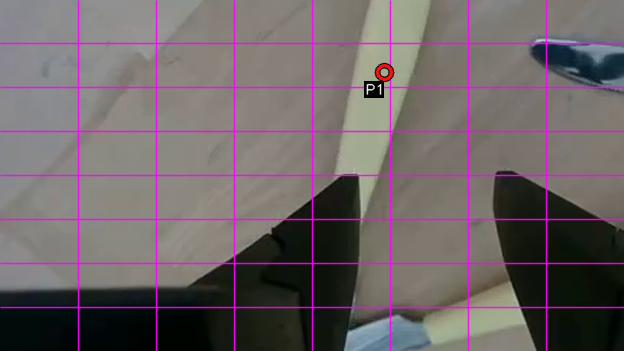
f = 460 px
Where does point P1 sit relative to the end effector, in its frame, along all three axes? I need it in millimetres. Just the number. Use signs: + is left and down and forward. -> (9, -16, 44)
